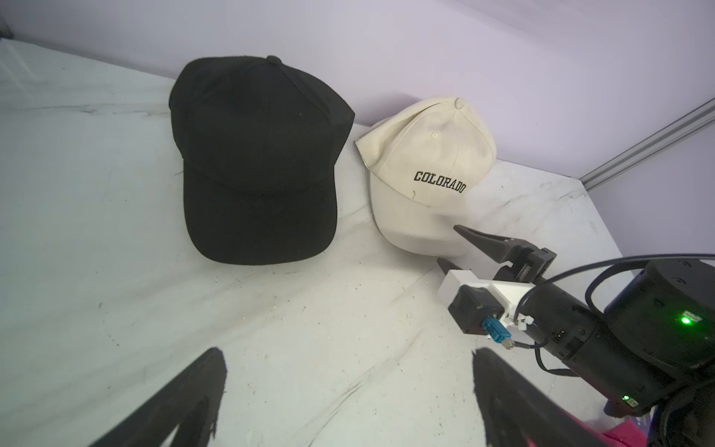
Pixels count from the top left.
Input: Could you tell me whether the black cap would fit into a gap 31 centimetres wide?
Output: yes
